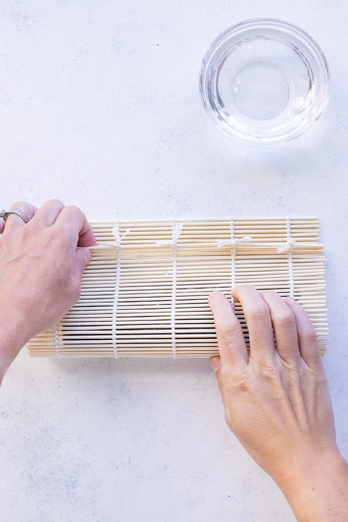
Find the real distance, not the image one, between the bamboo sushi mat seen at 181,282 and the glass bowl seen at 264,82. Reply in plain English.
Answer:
The glass bowl seen at 264,82 lies at a distance from the bamboo sushi mat seen at 181,282 of about 0.179 meters.
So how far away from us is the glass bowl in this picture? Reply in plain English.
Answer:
The estimated depth of the glass bowl from the camera is 0.517 meters.
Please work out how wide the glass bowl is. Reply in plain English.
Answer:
The true width of the glass bowl is 0.105 meters.
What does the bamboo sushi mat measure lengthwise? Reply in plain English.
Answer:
The actual length of the bamboo sushi mat is close to 0.237 meters.
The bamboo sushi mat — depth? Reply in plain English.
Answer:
From the lens, the bamboo sushi mat is about 0.487 meters away.
